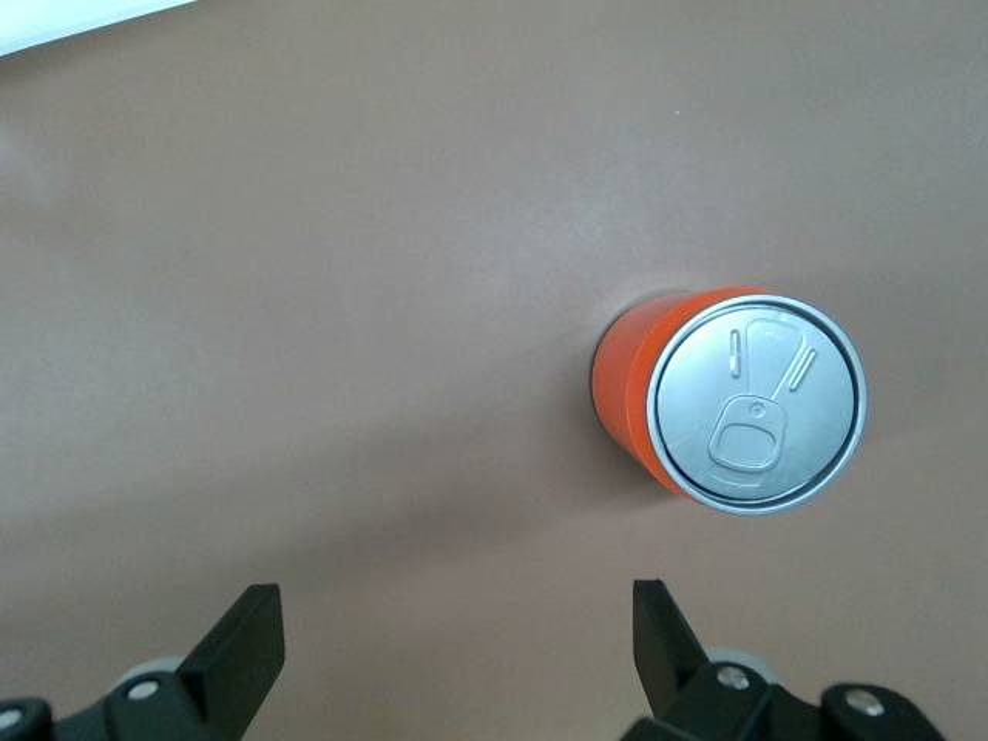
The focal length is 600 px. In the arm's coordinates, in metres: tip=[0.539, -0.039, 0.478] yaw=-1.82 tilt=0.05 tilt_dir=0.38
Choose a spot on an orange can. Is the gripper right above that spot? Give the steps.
Orange can: at (726, 397)
Going straight down, the gripper lands at: (497, 395)
Gap right in the picture ≈ 0.175 m
Gap up in the picture ≈ 0.019 m
Picture right, in the arm's axes = (cos(yaw), sin(yaw)) = (cos(-1.82), sin(-1.82)) = (-0.247, -0.969)
Picture up, in the arm's axes = (-sin(yaw), cos(yaw)) = (0.969, -0.247)
Move = gap right × picture right + gap up × picture up = 0.175 × (-0.247, -0.969) + 0.019 × (0.969, -0.247) = (-0.025, -0.174) m
New position = tip + move = (0.539, -0.039) + (-0.025, -0.174) = (0.514, -0.213) m
Distance to move = √((-0.025)² + (-0.174)²) = 0.176 m
Lined up (within 0.02 m)? 0.176 ≥ 0.02, so no
